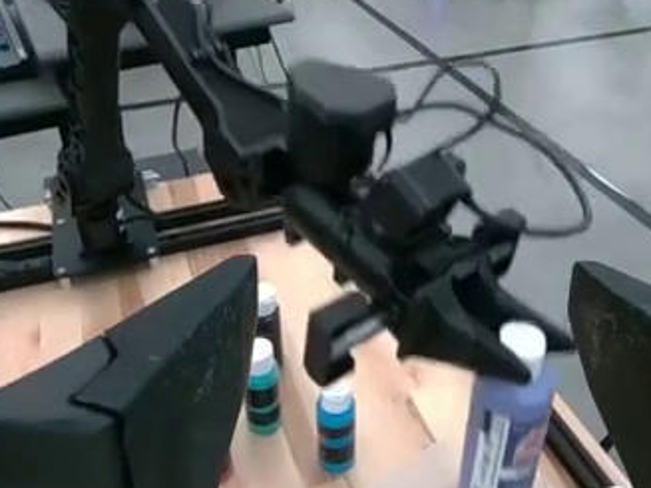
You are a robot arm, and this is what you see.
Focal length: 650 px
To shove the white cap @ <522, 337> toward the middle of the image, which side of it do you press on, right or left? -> right
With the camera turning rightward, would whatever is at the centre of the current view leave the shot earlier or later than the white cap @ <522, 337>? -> earlier
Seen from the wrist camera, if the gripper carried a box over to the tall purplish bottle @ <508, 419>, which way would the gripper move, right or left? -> right
